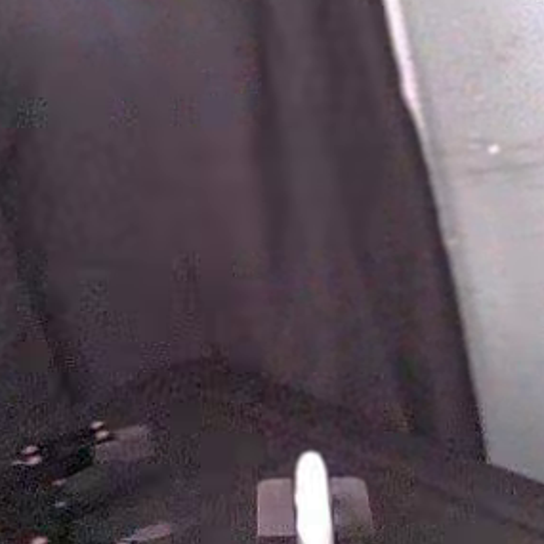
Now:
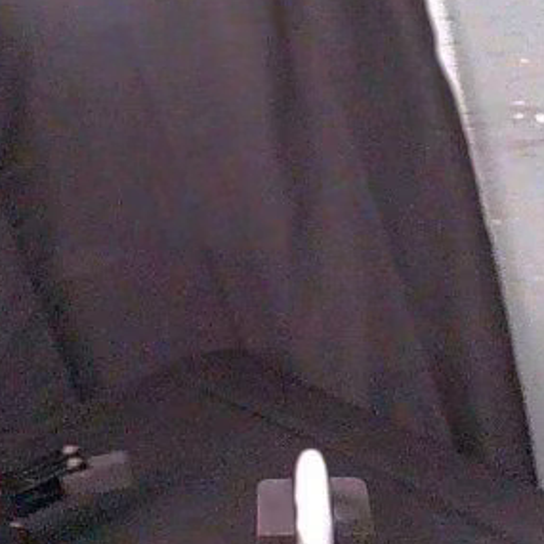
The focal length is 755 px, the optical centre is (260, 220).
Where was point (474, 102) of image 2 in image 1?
[434, 133]
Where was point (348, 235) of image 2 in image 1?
[318, 249]
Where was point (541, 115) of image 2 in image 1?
[493, 146]
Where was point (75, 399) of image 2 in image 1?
[68, 401]
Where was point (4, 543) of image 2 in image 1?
[49, 497]
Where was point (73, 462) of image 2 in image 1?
[101, 435]
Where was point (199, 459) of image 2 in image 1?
[190, 448]
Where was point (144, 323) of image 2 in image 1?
[129, 328]
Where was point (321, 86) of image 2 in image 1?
[297, 112]
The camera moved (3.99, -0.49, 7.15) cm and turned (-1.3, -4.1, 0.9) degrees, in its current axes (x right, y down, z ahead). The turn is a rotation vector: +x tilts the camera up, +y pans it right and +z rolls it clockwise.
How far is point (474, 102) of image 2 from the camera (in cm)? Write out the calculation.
Same point in image 1: (434, 133)
Lens distortion: small
Corrected for the turn = (434, 133) rotated by (1.3, 4.1, -0.9) degrees = (491, 111)
Disparity in x = 491 − 474 = 17 px
Pixels from centre = 491 − 260 = 231 px
Depth = (focal length × move right − pixels from centre × move ahead) ÷ disparity = (755 × 3.99 − 231 × 7.15) ÷ 17 = (3012.45 − 1651.65) ÷ 17 = 1360.8 ÷ 17 = 80.0 cm
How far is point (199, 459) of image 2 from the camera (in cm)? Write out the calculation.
Same point in image 1: (190, 448)
Lens distortion: small
Corrected for the turn = (190, 448) rotated by (1.3, 4.1, -0.9) degrees = (248, 429)
Disparity in x = 248 − 199 = 49 px
Pixels from centre = 248 − 260 = -12 px
Depth = (focal length × move right − pixels from centre × move ahead) ÷ disparity = (755 × 3.99 − (-12) × 7.15) ÷ 49 = (3012.45 − (-85.8)) ÷ 49 = 3098.25 ÷ 49 = 63.2 cm
